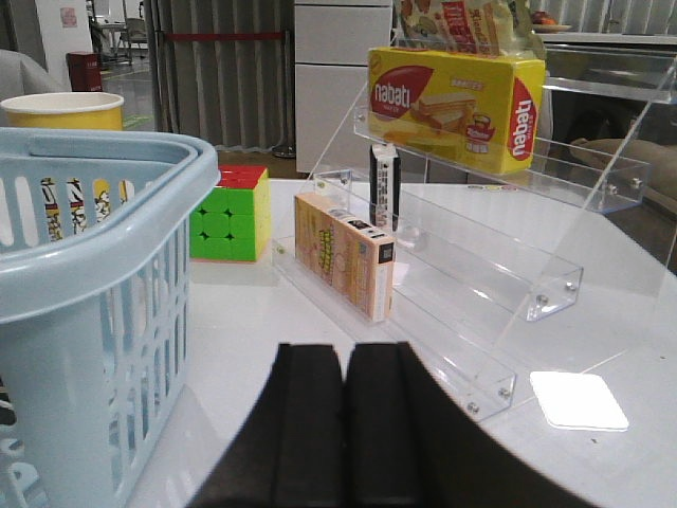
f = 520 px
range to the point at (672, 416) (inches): 15.4
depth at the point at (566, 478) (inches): 13.2
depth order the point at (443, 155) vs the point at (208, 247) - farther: point at (208, 247)
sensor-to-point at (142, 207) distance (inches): 9.3
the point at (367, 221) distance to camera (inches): 20.0
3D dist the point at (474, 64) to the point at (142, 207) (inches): 12.3
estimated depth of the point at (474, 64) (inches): 17.1
